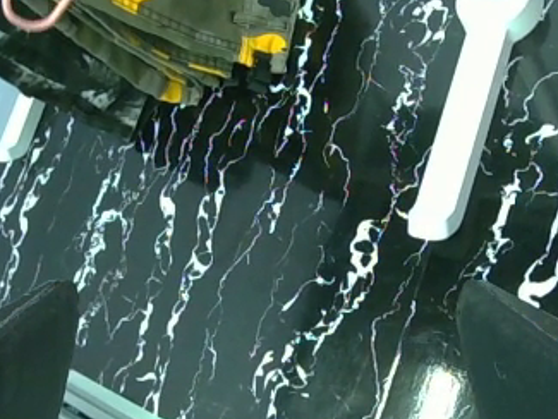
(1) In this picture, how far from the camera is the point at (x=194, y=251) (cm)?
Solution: About 60.2 cm.
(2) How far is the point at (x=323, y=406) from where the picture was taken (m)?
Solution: The depth is 0.484 m.
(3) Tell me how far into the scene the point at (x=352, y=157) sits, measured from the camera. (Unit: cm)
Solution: The depth is 54.0 cm.
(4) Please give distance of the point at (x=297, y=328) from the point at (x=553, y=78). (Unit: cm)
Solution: roughly 26.0 cm
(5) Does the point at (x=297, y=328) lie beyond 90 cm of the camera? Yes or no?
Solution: No
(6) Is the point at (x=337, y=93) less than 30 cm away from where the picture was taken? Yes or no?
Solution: No
